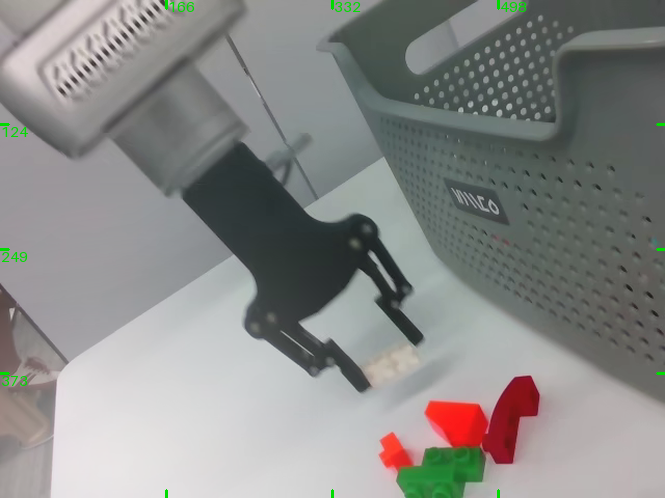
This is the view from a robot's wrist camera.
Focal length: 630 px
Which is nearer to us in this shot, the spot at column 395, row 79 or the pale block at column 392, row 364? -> pale block at column 392, row 364
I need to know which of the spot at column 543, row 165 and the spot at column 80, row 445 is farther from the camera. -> spot at column 80, row 445
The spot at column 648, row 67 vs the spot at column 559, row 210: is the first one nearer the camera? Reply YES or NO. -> YES
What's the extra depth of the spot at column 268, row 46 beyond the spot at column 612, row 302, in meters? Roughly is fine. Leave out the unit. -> 0.47
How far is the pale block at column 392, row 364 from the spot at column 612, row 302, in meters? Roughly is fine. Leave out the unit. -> 0.16
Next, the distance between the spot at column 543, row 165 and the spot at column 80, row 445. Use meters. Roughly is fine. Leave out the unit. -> 0.46
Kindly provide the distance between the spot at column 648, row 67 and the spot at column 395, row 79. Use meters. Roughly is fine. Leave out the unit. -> 0.31
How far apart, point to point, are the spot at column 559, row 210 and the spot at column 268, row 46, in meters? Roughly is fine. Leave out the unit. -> 0.56
